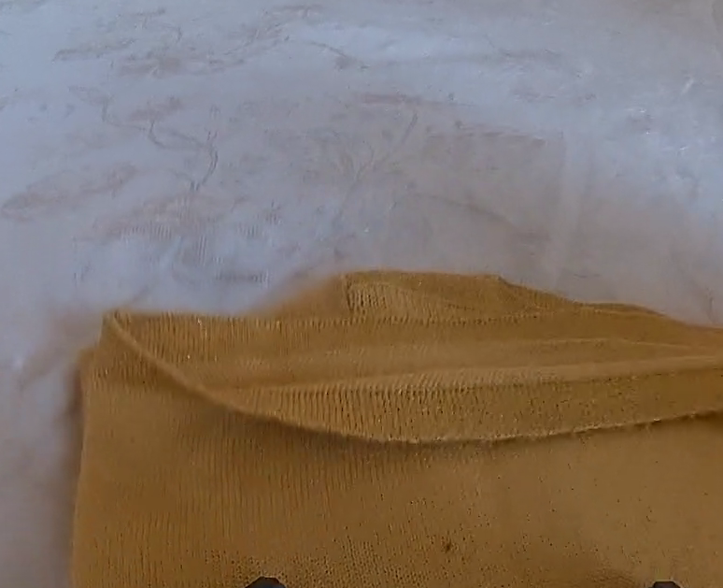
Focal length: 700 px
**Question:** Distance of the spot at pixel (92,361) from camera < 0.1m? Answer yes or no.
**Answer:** no

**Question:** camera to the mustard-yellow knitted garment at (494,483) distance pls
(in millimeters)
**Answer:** I'd say 170mm.

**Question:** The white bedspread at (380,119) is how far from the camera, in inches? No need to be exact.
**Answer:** I'd say 14in.

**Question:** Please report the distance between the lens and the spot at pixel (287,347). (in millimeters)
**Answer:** The spot at pixel (287,347) sits about 205mm away.

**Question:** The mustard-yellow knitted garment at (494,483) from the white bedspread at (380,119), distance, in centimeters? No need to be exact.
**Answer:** I'd say 24cm.

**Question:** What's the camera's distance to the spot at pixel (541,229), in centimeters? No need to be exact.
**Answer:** Somewhere near 28cm.

